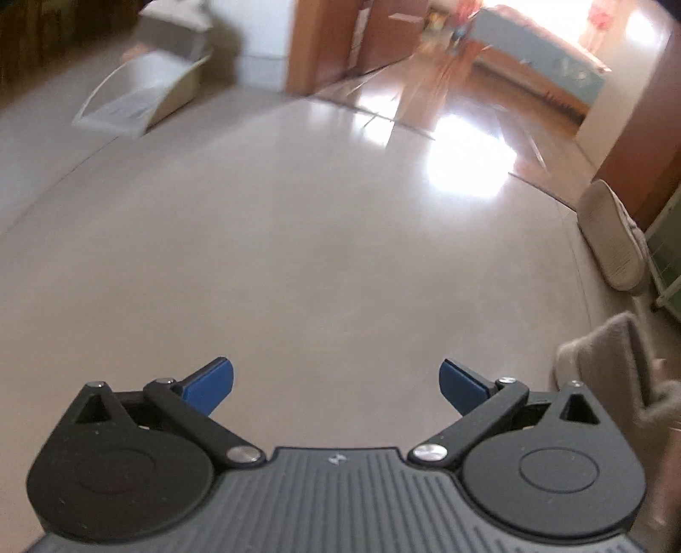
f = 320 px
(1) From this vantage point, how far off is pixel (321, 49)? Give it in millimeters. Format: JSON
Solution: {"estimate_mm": 484}
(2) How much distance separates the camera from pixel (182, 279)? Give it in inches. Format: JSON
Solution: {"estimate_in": 10.0}
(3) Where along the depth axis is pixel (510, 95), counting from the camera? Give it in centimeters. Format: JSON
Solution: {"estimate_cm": 115.1}
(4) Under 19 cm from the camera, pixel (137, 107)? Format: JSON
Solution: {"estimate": false}
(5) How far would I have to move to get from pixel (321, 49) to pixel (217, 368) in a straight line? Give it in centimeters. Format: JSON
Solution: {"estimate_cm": 61.6}
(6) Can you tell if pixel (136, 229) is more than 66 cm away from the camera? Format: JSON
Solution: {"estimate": false}
